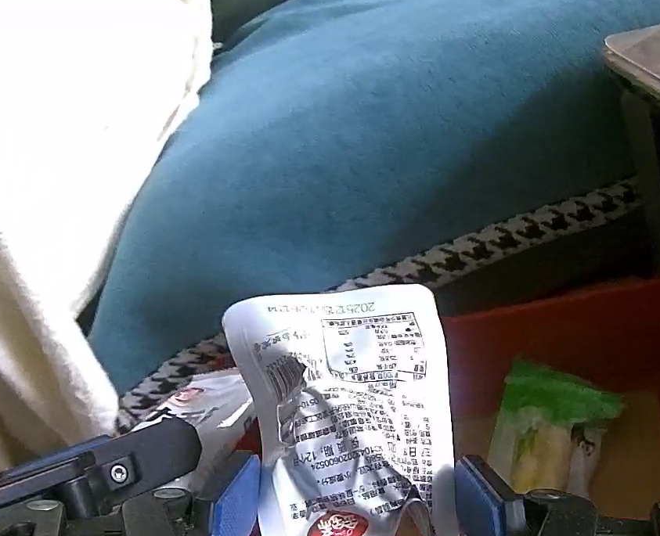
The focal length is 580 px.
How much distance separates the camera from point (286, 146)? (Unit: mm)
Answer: 328 mm from the camera.
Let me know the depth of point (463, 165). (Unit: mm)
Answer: Estimated at 306 mm.
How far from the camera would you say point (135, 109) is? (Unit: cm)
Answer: The camera is 45.9 cm from point (135, 109).
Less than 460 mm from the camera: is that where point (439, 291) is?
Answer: Yes.
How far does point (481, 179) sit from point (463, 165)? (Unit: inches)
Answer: About 0.5 in.
